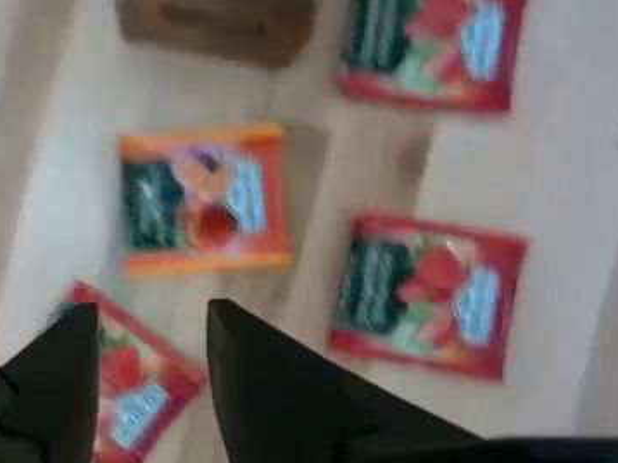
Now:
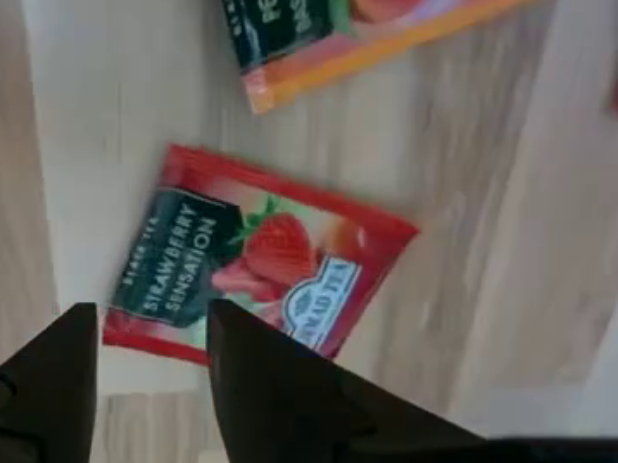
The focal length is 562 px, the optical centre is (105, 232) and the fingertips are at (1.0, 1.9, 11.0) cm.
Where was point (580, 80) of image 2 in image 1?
[309, 320]
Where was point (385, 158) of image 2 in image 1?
[196, 331]
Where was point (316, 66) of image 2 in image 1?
[165, 263]
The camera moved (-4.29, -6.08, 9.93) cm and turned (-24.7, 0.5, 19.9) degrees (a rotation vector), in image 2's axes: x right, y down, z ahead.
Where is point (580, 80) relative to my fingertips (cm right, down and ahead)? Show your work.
In image 1: (309, 320)
Lens distortion: small
Without the rotation = (309, 320) rotated by (24.7, -0.5, -19.9) degrees = (289, -2)
Disparity in x = 289 - 580 = -291 px
Pixels from centre = 289 - 105 = 184 px
Depth = (focal length · move right - pixels from centre · move ahead) / disparity = (562 · (-4.29) - 184 · 9.93) / (-291) = (-2410.98 - 1827.12) / (-291) = -4238.1 / (-291) = 14.6 cm
Right of the camera ≈ 12.5 cm
Down from the camera ≈ -4.0 cm
Offset = (right, down, depth) - fingertips = (12.5, -4.0, 14.6) - (1.0, 1.9, 11.0) = (11.5, -5.9, 3.6) cm
Would closing now pinch that exact spot? no
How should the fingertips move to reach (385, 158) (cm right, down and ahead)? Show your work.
In image 1: (196, 331)
Lens distortion: small
Without the rotation = (196, 331) rotated by (24.7, -0.5, -19.9) degrees = (180, 52)
Disparity in x = 180 - 385 = -205 px
Pixels from centre = 180 - 105 = 75 px
Depth = (focal length · move right - pixels from centre · move ahead) / disparity = (562 · (-4.29) - 75 · 9.93) / (-205) = (-2410.98 - 744.75) / (-205) = -3155.73 / (-205) = 15.4 cm
Right of the camera = (x - centre x) · depth / focal length = (385 - 105) · 15.4 / 562 = 7.7 cm
Down from the camera = (y - centre y) · depth / focal length = (158 - 232) · 15.4 / 562 = -2.0 cm
Offset = (right, down, depth) - fingertips = (7.7, -2.0, 15.4) - (1.0, 1.9, 11.0) = (6.7, -3.9, 4.4) cm
Would closing now pinch that exact spot? no
